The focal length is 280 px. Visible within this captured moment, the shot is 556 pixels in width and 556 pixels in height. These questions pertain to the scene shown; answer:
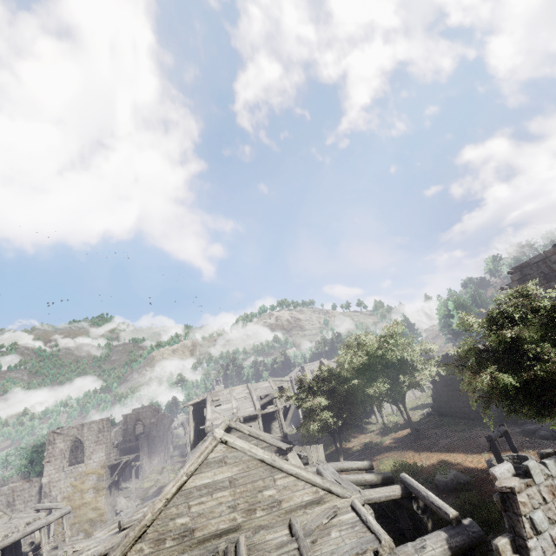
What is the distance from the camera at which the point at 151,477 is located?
4709 centimetres

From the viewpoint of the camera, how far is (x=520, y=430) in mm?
17422

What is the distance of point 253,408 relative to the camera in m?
27.0

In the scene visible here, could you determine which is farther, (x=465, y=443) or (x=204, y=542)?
(x=465, y=443)

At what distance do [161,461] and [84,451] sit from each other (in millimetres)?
25407

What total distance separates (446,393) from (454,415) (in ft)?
5.60

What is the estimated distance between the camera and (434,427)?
21.0 meters

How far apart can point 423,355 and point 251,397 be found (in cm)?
2631

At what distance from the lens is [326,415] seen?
2031cm

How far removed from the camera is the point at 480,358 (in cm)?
1105

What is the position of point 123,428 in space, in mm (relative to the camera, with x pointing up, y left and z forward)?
(-29143, 29814, 53750)

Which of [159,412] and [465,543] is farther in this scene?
[159,412]

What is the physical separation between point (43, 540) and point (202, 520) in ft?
68.7

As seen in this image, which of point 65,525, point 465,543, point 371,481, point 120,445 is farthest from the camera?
point 120,445

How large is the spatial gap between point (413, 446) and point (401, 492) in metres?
10.4

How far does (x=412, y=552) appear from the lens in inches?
313

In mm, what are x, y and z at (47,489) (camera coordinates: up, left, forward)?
(-22840, 24904, 30016)

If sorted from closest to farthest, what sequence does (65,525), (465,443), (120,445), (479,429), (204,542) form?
(204,542), (465,443), (479,429), (65,525), (120,445)

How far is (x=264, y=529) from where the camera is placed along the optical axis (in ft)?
30.8

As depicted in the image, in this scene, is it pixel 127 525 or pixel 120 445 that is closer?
pixel 127 525

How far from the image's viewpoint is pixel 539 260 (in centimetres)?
1592

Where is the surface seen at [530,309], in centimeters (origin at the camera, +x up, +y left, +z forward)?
(-116, -926, 1020)

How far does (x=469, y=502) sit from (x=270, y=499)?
29.8 feet
